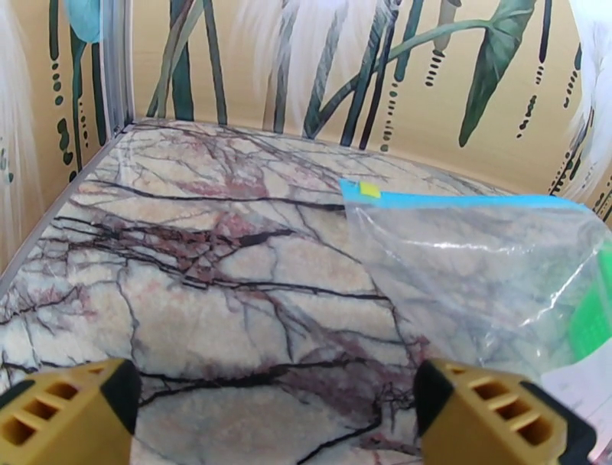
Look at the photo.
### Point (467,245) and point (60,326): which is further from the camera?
point (467,245)

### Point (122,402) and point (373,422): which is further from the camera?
point (373,422)

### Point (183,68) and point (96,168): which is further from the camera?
point (183,68)

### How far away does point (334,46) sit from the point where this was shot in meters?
about 0.352 m

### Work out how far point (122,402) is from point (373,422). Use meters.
about 0.153 m

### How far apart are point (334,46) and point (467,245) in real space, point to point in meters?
about 0.285 m

